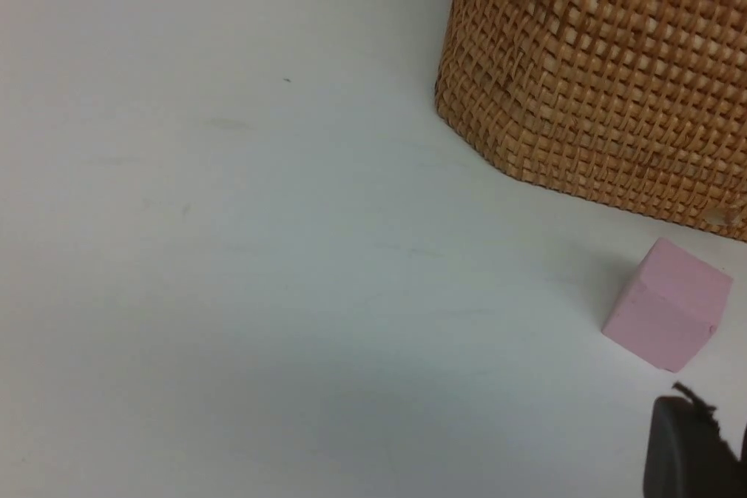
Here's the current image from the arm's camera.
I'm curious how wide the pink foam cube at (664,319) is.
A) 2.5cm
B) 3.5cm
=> B) 3.5cm
